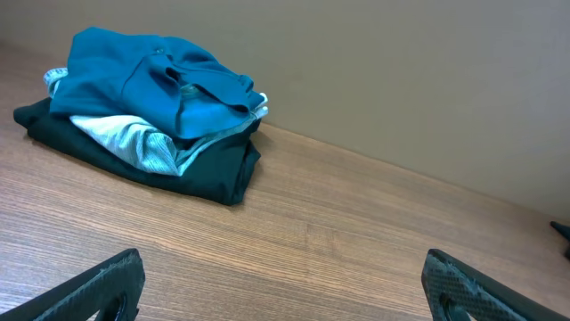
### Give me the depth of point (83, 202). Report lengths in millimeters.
It's roughly 297 millimeters from the lens.

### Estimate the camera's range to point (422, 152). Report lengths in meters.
Approximately 0.642 meters.

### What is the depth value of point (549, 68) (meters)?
The camera is 0.542 meters from point (549, 68).

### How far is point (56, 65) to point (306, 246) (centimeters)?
Roughly 55.8 centimeters in a straight line.

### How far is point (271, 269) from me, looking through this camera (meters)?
Approximately 0.305 meters.

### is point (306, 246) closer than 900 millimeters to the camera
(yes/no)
yes

